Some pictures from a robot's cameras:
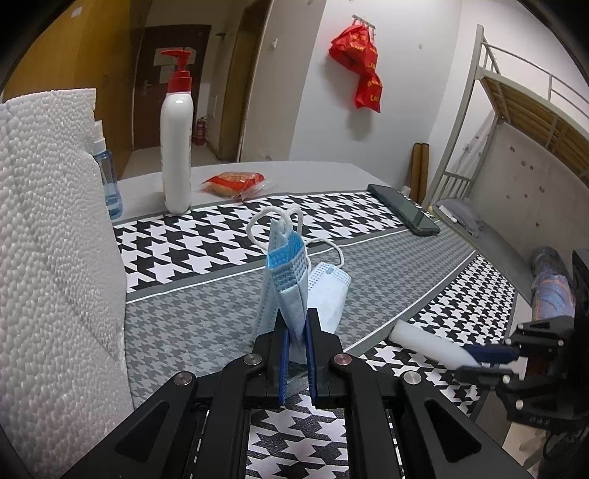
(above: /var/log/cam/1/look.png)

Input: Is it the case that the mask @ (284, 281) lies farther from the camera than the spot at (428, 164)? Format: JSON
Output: {"result": false}
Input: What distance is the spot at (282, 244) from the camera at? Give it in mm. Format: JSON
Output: {"result_mm": 102}
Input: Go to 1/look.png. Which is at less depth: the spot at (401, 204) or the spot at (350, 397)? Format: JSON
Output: {"result": "spot at (350, 397)"}
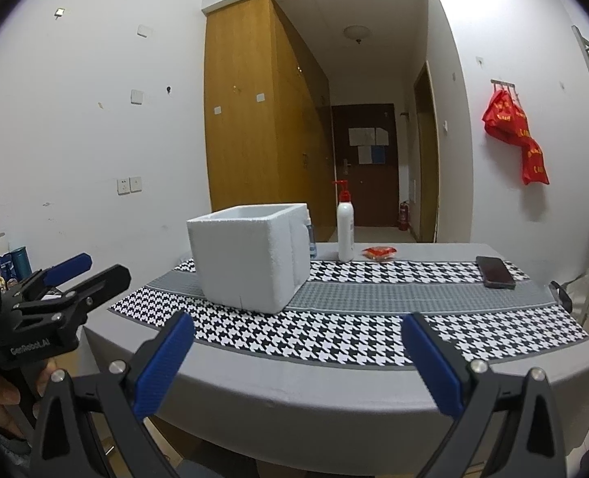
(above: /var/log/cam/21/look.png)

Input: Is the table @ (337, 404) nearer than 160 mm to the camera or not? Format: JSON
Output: {"result": false}
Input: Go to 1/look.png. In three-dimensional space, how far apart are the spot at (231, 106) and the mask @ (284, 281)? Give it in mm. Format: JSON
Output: {"result_mm": 2778}
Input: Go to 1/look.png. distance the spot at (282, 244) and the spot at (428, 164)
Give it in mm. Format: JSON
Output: {"result_mm": 2486}
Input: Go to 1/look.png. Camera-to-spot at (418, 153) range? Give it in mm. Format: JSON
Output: {"result_mm": 1863}
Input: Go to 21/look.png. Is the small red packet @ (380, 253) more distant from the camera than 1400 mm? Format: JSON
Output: {"result": false}
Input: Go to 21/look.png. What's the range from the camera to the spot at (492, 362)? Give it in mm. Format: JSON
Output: {"result_mm": 212}
